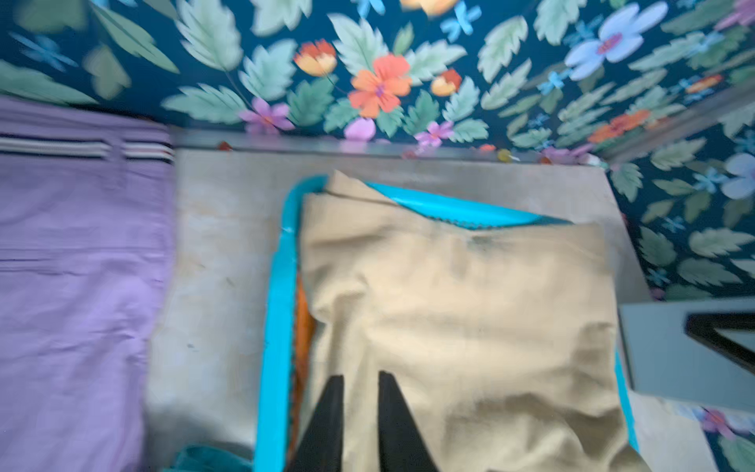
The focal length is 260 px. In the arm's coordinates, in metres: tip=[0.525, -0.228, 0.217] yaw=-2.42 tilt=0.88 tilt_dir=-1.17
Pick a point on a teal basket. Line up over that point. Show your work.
Teal basket: pixel (473, 215)
Where the gripper would land: (321, 364)
Gap right in the picture ≈ 0.142 m
Gap up in the picture ≈ 0.121 m
Picture right, in the arm's axes = (cos(yaw), sin(yaw)) = (cos(-2.42), sin(-2.42)) = (-0.751, -0.661)
Picture up, in the arm's axes = (-sin(yaw), cos(yaw)) = (0.661, -0.751)
Move = gap right × picture right + gap up × picture up = 0.142 × (-0.751, -0.661) + 0.121 × (0.661, -0.751) = (-0.027, -0.185) m
Goal = tip + move = (0.525, -0.228) + (-0.027, -0.185) = (0.498, -0.413) m
Length of the move = √((-0.027)² + (-0.185)²) = 0.187 m
Lined up already (within 0.02 m)? 0.187 ≥ 0.02, so no
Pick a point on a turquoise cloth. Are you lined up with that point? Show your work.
Turquoise cloth: pixel (197, 458)
Where the gripper would land: (321, 364)
Gap right in the picture ≈ -0.075 m
Gap up in the picture ≈ -0.066 m
Picture right, in the arm's axes = (cos(yaw), sin(yaw)) = (cos(-2.42), sin(-2.42)) = (-0.751, -0.661)
Picture up, in the arm's axes = (-sin(yaw), cos(yaw)) = (0.661, -0.751)
Move = gap right × picture right + gap up × picture up = -0.075 × (-0.751, -0.661) + (-0.066) × (0.661, -0.751) = (0.013, 0.099) m
Goal = tip + move = (0.525, -0.228) + (0.013, 0.099) = (0.538, -0.129) m
Length of the move = √(0.013² + 0.099²) = 0.100 m
Lined up (within 0.02 m)? 0.100 ≥ 0.02, so no
